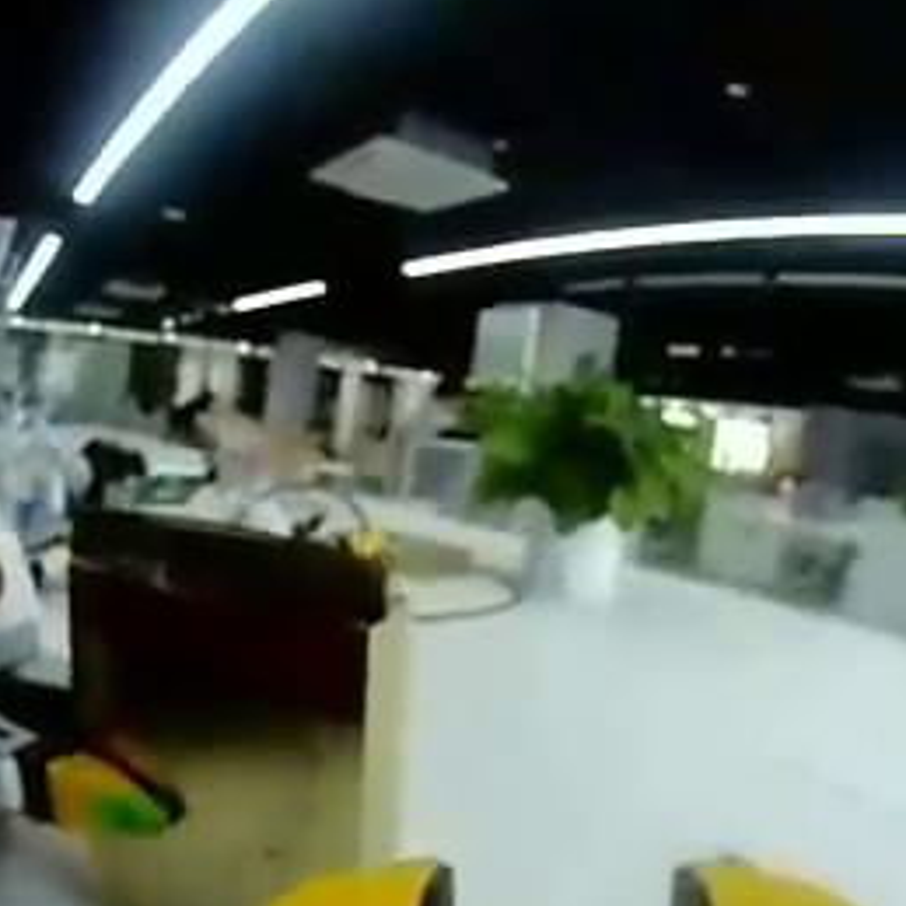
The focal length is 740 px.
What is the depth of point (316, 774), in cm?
21.5
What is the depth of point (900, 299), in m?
5.149
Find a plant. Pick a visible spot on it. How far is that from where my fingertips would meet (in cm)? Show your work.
Where the fingertips would meet: pixel (611, 836), depth ≈ 12.8 cm
Plant: pixel (575, 446), depth ≈ 95.7 cm
Forward = object depth − fingertip depth = 95.7 − 12.8 = 82.9 cm
Right of the fingertips ≈ 2.2 cm
Down from the fingertips ≈ -16.9 cm
Total distance = √(forward² + right² + down²) = √(82.9² + 2.2² + (-16.9)²) = 84.6 cm
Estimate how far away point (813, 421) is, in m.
5.435
